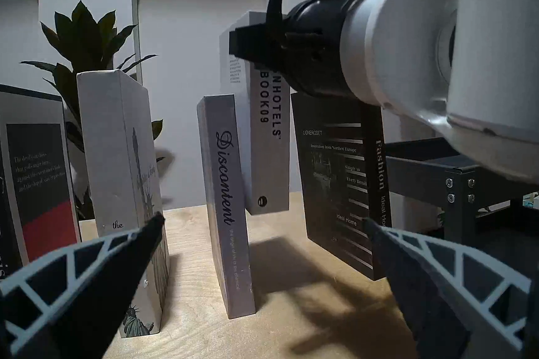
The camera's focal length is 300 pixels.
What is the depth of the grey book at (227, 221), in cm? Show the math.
Real span ~ 23.8 cm
Edges: (215, 95), (236, 317)
Span in pixels = sqrt((236 - 215)**2 + (317 - 95)**2) = 223 px
Depth = focal length * real span / span in pixels = 300 * 23.8 / 223 = 32.0 cm
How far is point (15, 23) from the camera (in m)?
1.48
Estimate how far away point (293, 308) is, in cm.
32.7
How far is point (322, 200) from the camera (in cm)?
45.5
